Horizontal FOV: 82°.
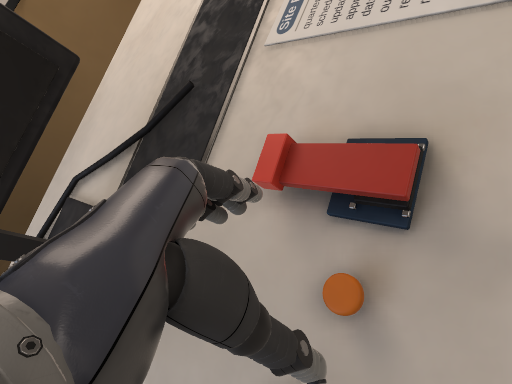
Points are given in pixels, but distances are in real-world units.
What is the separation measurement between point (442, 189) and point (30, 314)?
296 millimetres

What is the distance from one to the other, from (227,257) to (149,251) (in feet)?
0.104

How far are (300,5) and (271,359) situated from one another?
1.716ft

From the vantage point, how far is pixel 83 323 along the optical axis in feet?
0.213

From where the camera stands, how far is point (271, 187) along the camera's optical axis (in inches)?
13.45

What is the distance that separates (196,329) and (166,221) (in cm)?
3.8

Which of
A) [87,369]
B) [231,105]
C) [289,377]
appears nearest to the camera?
[87,369]

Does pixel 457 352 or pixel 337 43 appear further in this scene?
pixel 337 43

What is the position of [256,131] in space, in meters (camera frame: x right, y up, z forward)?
(0.001, 0.090, 0.441)

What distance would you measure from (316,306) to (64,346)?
0.266 metres

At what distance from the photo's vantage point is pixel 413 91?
31.6 cm

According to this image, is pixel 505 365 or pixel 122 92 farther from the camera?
pixel 122 92

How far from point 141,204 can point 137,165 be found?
1.832 ft

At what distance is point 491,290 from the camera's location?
0.724ft

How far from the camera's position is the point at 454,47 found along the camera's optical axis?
1.006ft

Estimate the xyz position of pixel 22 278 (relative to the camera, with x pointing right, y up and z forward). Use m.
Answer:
(-0.055, -0.020, 0.070)

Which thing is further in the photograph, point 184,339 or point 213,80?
point 213,80

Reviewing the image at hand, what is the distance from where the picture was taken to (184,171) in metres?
0.128

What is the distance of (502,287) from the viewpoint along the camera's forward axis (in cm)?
21.8

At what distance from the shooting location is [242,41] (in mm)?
548

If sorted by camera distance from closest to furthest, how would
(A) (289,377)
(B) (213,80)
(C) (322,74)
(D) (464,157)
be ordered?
(D) (464,157) → (A) (289,377) → (C) (322,74) → (B) (213,80)

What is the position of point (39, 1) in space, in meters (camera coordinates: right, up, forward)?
(-0.957, 0.842, 1.311)

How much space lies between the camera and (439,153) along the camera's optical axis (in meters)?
0.278
